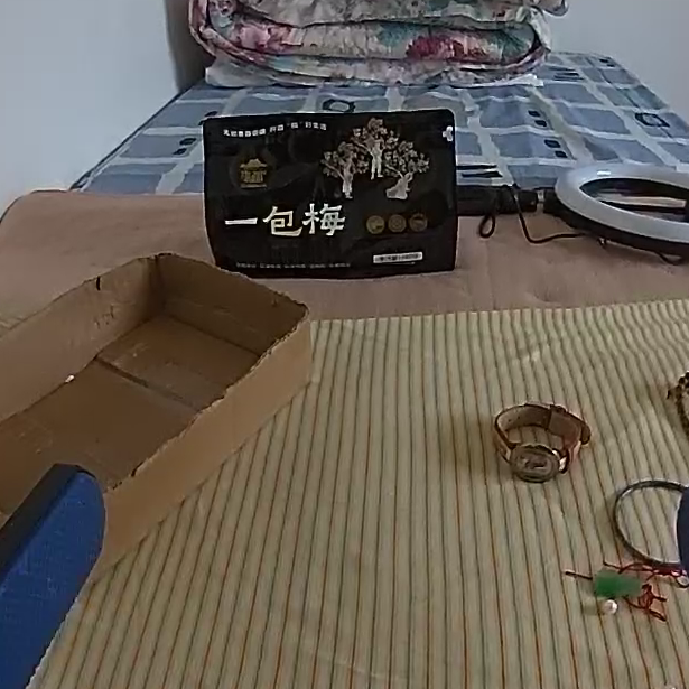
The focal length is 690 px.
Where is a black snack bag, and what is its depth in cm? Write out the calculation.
Position in the image: (310, 195)
Edges: (205, 198), (454, 191)
Apparent size = √((454 - 205)² + (198 - 191)²) = 249 px
Actual size ≈ 23.0 cm
Depth = focal length · actual size / apparent size = 690 · 23.0 / 249 = 63.7 cm
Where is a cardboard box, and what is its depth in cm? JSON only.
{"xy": [148, 372], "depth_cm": 49.5}
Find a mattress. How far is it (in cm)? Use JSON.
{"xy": [584, 109], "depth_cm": 124.7}
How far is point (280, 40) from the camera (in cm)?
128.9
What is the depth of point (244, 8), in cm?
126.6
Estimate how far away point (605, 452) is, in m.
0.43
